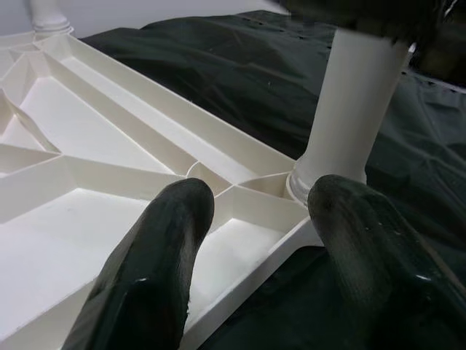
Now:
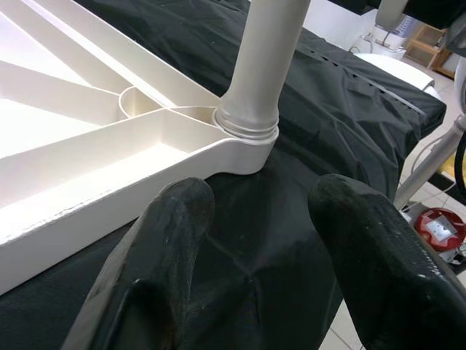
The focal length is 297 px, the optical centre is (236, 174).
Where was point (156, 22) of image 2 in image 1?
[208, 69]
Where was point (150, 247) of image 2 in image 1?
on the gripper
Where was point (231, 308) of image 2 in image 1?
out of view
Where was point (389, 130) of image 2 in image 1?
out of view
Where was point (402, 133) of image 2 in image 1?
out of view
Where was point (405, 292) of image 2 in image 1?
on the gripper
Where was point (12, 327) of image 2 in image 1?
out of view
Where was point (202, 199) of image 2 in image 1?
on the gripper
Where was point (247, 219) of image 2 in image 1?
[345, 314]
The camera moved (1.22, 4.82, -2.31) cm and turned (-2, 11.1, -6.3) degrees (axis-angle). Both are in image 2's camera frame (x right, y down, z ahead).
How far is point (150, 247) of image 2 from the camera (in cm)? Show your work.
In image 1: it moves with the camera, so can't triangulate
Depth by eye ≈ 6.1 cm
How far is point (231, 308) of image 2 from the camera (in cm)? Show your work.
In image 1: out of view, so can't triangulate
Depth by eye ≈ 16.4 cm
